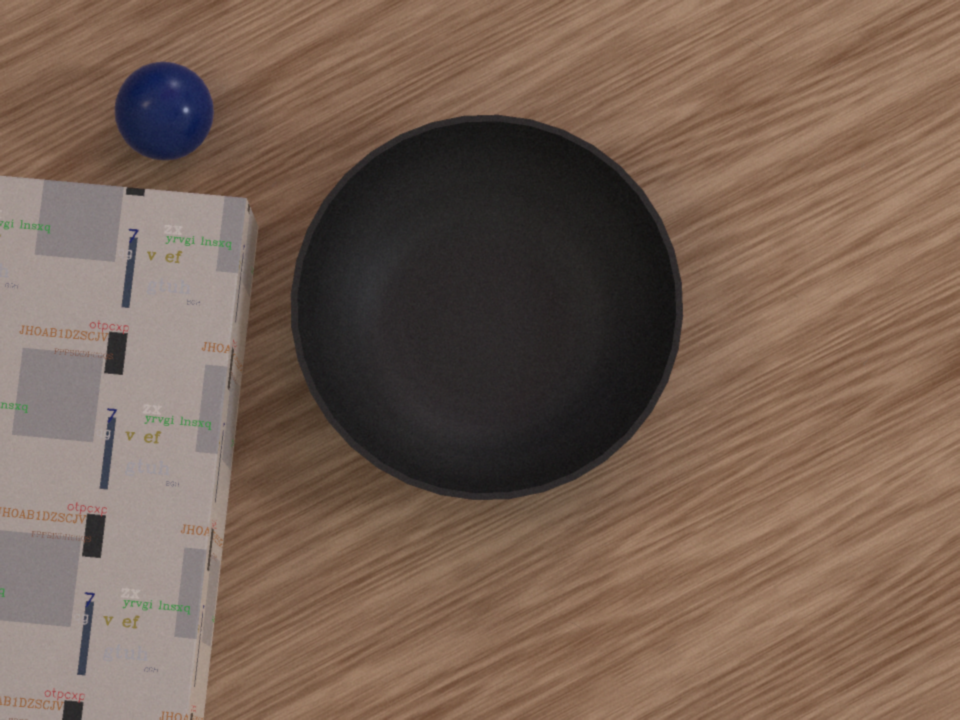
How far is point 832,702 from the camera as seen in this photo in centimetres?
113.2

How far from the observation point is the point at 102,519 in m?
1.090

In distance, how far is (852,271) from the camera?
116.4cm

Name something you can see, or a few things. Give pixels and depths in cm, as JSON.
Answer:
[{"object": "ball", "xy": [164, 111], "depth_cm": 113.5}]

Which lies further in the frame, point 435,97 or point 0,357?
point 435,97

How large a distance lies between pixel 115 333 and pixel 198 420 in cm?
5.2

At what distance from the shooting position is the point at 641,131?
3.859ft

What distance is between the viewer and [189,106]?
3.738 feet

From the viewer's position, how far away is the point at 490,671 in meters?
1.135

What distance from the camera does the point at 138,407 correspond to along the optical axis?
109.8 cm

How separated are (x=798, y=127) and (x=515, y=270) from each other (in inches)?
5.71

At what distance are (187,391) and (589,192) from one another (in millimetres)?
199

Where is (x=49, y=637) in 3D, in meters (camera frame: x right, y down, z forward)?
(-0.180, 0.116, 1.082)

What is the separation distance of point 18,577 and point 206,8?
281 mm

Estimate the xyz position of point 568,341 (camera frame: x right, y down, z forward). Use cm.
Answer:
(4.0, -0.8, 115.6)

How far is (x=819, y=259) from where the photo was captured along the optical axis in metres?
1.165
